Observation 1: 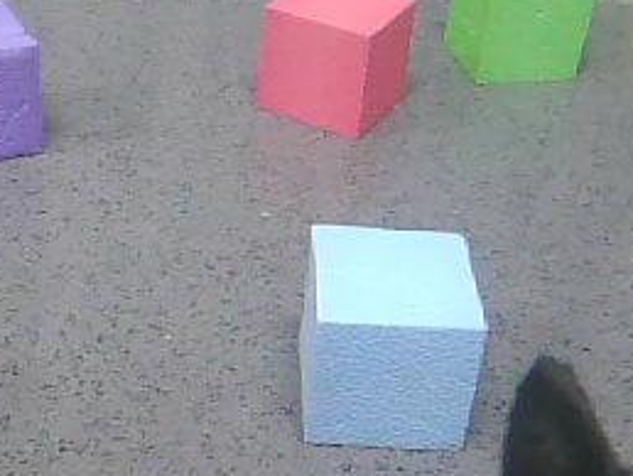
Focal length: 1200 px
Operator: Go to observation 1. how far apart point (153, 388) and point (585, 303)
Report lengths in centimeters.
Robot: 19.8
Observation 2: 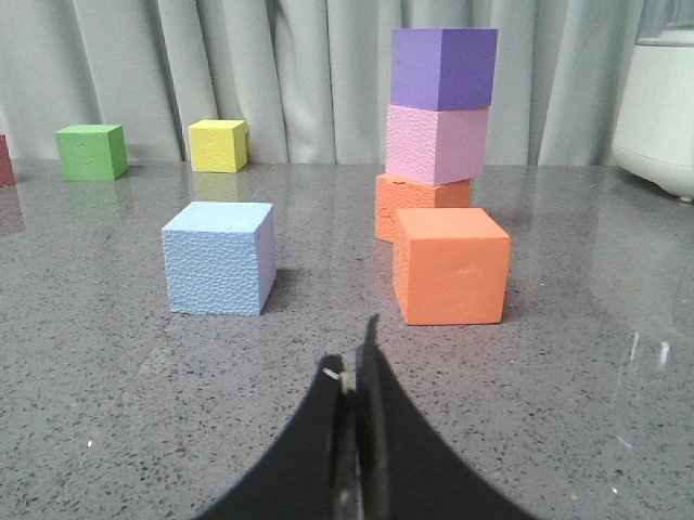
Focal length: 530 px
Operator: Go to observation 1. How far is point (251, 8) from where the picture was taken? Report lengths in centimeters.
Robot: 76.6
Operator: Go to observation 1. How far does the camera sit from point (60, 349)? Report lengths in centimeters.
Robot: 47.6
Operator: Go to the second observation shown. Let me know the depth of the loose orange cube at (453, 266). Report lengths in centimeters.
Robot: 32.9
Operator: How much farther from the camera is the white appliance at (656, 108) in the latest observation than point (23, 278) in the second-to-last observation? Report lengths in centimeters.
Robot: 8.2
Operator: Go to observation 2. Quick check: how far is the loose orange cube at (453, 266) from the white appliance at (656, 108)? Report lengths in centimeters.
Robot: 41.8
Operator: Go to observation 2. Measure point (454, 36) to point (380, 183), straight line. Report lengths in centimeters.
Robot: 13.1
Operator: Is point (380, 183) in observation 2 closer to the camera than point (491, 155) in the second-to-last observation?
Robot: yes
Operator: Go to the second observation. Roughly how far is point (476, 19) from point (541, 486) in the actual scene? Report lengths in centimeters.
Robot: 63.8
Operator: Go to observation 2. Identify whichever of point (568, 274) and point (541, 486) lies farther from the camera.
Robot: point (568, 274)
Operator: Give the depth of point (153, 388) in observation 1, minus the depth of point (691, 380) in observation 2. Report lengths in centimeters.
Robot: 17.1
